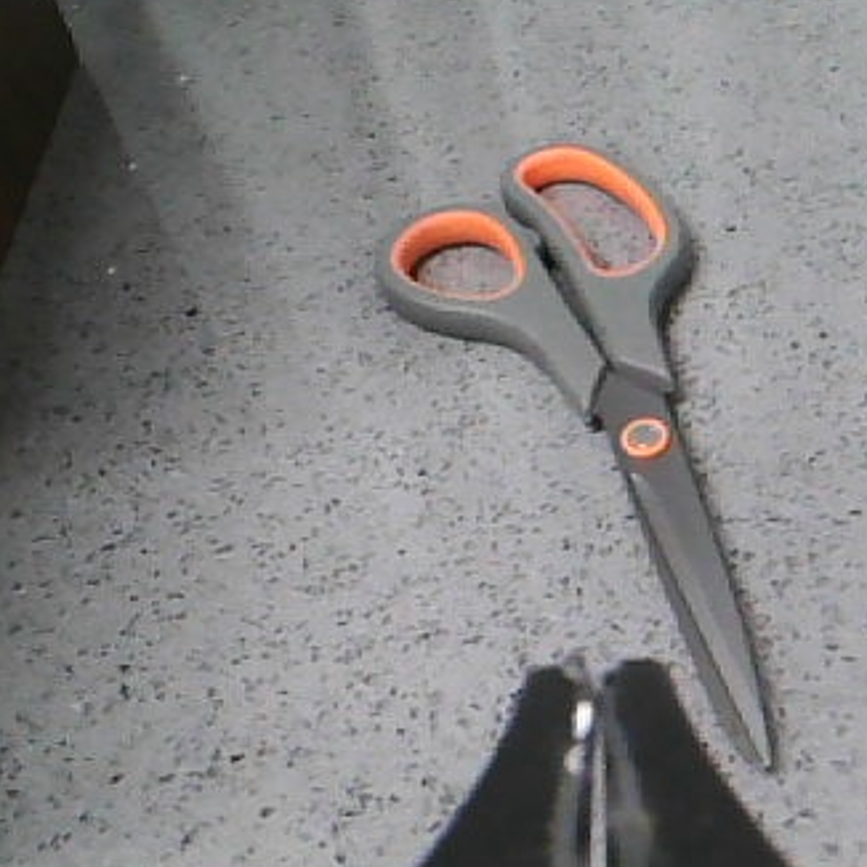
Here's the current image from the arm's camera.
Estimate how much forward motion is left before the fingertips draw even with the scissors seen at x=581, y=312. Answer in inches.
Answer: 9
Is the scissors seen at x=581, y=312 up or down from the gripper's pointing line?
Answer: down
